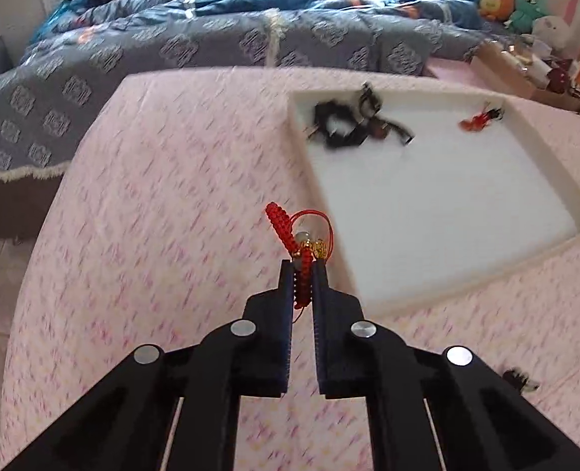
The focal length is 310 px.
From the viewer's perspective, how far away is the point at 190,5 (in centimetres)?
98.9

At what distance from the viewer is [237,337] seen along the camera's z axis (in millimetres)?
74

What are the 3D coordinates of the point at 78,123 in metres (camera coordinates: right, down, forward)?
(-0.549, -0.265, 0.624)

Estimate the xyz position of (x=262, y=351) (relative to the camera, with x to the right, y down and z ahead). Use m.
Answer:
(-0.007, 0.029, 0.074)

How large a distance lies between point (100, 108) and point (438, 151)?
0.74m

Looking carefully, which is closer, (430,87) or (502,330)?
(502,330)

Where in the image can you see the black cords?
(352,119)

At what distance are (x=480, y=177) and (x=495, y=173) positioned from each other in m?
0.03

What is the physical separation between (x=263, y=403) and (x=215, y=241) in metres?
0.13

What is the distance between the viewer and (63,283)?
0.21 metres

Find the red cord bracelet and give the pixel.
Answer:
(296,239)

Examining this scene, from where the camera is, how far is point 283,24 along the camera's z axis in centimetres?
58.1

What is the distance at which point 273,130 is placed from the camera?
1.043 feet

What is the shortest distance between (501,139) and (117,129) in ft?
1.63

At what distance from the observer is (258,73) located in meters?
0.39

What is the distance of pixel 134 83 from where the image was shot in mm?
372

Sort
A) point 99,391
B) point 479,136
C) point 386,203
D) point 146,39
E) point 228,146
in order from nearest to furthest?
point 99,391 → point 386,203 → point 228,146 → point 479,136 → point 146,39

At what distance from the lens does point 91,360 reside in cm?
18.0

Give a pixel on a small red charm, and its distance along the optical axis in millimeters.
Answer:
(480,118), 344 millimeters

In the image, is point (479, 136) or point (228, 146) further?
point (479, 136)
